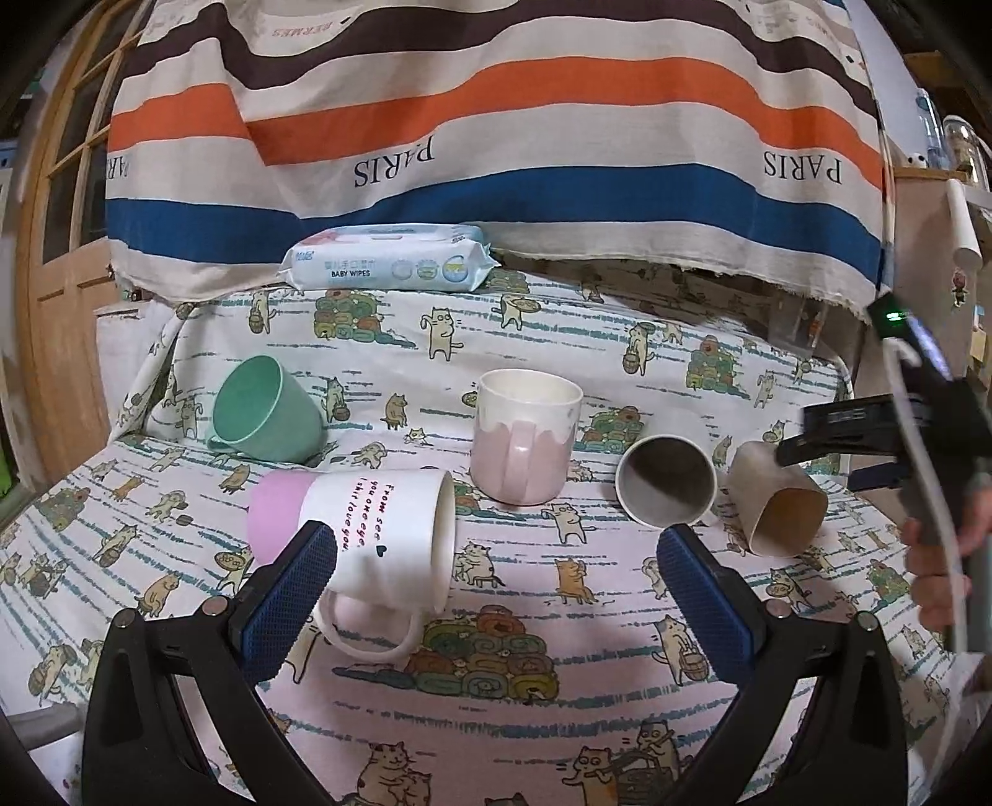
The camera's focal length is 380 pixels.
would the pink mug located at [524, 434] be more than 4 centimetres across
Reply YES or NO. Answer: YES
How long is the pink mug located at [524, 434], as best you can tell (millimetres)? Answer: ~118 millimetres
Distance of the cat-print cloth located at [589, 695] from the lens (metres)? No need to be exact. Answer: ~0.15 metres
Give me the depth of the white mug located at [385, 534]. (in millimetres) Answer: ~161 millimetres
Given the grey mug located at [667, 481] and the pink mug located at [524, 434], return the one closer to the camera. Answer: the pink mug
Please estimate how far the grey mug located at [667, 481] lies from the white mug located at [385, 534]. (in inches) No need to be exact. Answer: ~11 inches
